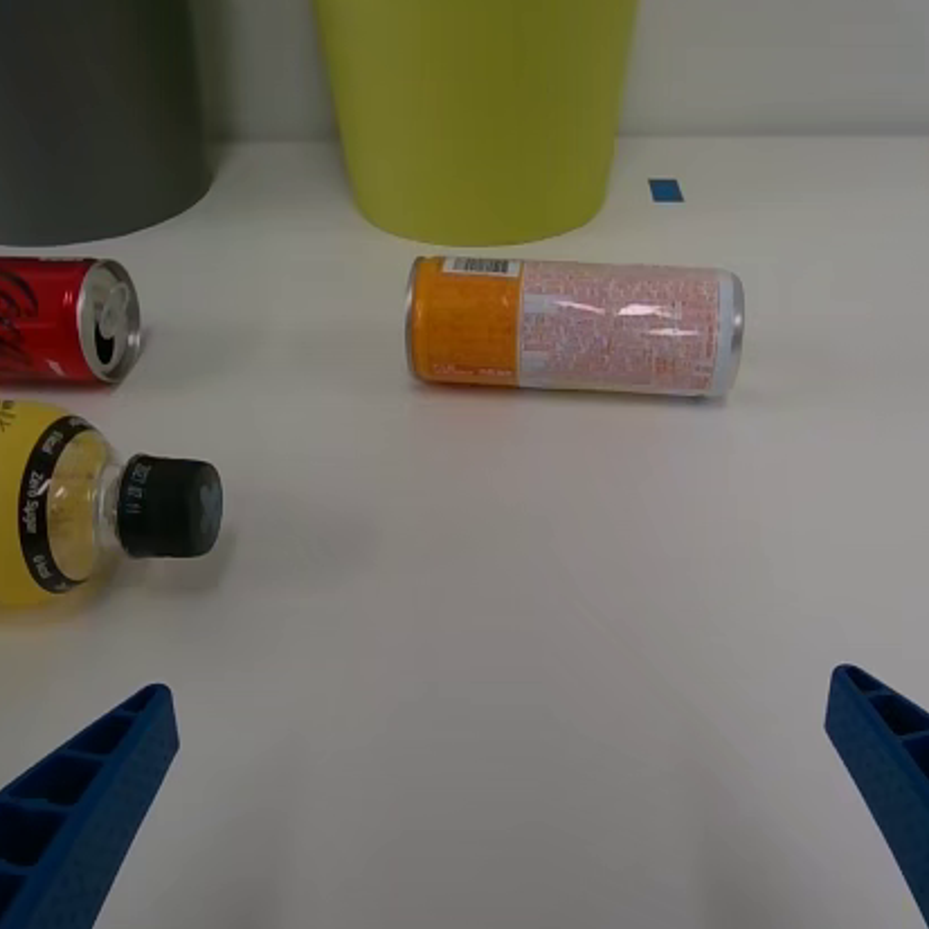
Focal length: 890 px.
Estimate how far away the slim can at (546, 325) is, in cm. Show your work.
Physical size ≈ 13.0 cm
Edges: (408, 319), (741, 335)
Size in the image = √((741 - 408)² + (335 - 319)²) = 333 px
Distance = focal length · physical size / size in the image = 890 · 13.0 / 333 = 34.7 cm
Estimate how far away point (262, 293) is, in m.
0.45
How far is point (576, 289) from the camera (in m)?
0.35
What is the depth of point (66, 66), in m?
0.44
